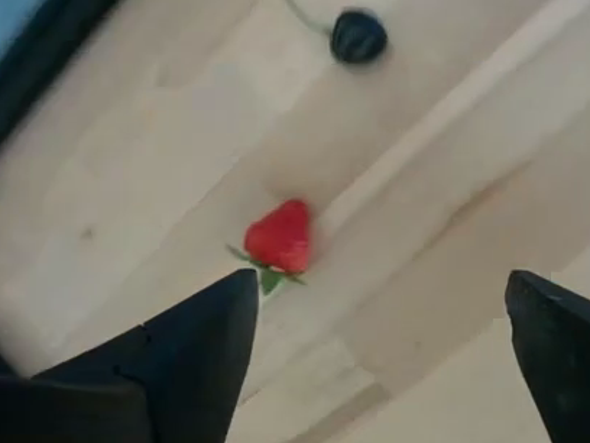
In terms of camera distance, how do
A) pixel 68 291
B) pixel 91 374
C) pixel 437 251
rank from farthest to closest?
pixel 68 291 > pixel 437 251 > pixel 91 374

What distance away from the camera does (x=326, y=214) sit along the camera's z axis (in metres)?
0.232

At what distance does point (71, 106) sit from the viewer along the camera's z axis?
0.256 m

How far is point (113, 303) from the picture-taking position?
10.53 inches

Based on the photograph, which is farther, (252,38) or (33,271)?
(33,271)

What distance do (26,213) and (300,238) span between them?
0.534 feet

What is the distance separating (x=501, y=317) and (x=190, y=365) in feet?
0.610

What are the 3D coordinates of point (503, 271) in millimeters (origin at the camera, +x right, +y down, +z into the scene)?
(99, 24, 215)

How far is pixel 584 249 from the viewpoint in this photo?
0.204 metres

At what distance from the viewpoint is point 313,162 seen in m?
0.229

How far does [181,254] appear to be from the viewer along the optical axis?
25.3 cm

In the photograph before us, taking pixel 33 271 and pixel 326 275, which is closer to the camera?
pixel 326 275

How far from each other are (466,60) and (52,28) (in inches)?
7.95

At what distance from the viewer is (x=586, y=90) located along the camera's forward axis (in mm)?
195

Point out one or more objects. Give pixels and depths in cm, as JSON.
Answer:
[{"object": "red strawberry", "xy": [281, 238], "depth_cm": 21.3}, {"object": "stem", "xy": [304, 16], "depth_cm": 22.0}]

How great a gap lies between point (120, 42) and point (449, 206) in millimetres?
184

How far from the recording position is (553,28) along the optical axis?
0.195 m

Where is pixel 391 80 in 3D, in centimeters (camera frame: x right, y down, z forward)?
(4.5, -6.6, 21.5)
